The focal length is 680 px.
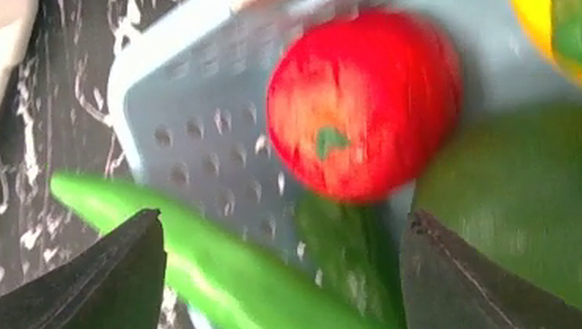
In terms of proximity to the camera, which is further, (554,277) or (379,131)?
(379,131)

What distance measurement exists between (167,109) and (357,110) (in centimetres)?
7.4

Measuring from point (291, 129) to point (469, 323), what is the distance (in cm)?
13.0

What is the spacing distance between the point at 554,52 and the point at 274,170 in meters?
0.136

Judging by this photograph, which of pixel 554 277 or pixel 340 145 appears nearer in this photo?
pixel 554 277

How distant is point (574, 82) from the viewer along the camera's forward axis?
225mm

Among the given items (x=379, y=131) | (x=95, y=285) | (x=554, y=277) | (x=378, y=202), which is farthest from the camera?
(x=378, y=202)

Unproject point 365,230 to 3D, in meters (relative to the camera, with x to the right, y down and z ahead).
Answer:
(0.028, 0.025, 0.260)

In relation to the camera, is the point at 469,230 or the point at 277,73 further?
the point at 277,73

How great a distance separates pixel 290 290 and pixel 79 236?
22.1 cm

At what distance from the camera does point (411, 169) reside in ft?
0.704

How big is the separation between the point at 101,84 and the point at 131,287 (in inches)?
10.19

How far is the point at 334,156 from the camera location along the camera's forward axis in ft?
0.695

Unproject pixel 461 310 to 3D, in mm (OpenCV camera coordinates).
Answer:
(24, 21, 98)

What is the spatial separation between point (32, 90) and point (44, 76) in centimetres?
1.5

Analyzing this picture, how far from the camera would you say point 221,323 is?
0.696ft

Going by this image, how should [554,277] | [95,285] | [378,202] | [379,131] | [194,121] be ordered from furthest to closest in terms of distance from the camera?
[378,202] → [194,121] → [379,131] → [554,277] → [95,285]

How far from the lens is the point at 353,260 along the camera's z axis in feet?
0.842

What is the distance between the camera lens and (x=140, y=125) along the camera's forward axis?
9.24 inches

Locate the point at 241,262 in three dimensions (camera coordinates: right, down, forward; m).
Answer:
(-0.015, 0.030, 0.212)

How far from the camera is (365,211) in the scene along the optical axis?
0.264 meters

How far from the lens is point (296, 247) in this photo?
0.277 m

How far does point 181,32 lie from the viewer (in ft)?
0.679
